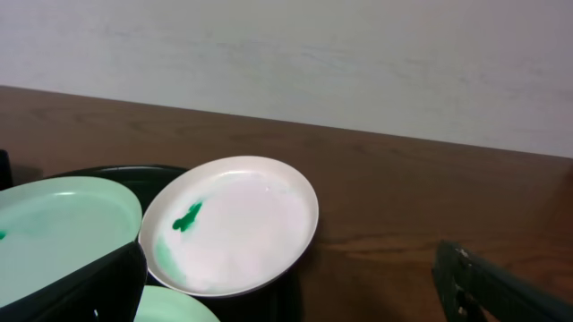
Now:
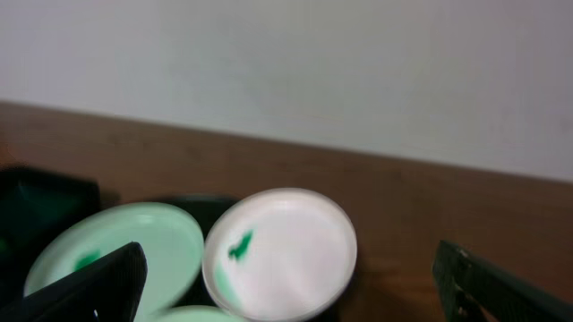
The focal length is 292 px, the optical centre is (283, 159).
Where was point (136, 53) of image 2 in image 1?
[67, 13]
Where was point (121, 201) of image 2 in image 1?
[41, 176]
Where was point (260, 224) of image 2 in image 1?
[210, 193]
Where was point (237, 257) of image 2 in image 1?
[182, 229]
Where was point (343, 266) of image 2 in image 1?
[301, 231]
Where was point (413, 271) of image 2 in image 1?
[375, 237]
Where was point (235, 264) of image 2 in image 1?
[178, 236]
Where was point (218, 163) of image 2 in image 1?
[165, 137]
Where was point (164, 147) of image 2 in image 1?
[103, 122]
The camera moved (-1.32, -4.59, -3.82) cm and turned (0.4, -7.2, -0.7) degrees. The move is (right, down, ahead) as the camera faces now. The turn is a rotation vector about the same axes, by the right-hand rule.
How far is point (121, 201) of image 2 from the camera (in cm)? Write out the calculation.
In image 1: (41, 176)
Lens distortion: small
With the camera's turn undone = (41, 176) rotated by (-0.4, 7.2, 0.7) degrees = (97, 174)
Parallax in y = 174 - 201 = -27 px
Pixels from centre = 174 - 159 = 15 px
Depth = (focal length * move down - pixels from centre * move ahead) / parallax = (292 * (-4.59) - 15 * (-3.82)) / (-27) = (-1340.28 - (-57.3)) / (-27) = -1282.98 / (-27) = 47.5 cm
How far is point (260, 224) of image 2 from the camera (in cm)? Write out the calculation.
In image 1: (210, 193)
Lens distortion: small
With the camera's turn undone = (210, 193) rotated by (-0.4, 7.2, 0.7) degrees = (248, 194)
Parallax in y = 194 - 224 = -30 px
Pixels from centre = 194 - 159 = 35 px
Depth = (focal length * move down - pixels from centre * move ahead) / parallax = (292 * (-4.59) - 35 * (-3.82)) / (-30) = (-1340.28 - (-133.7)) / (-30) = -1206.58 / (-30) = 40.2 cm
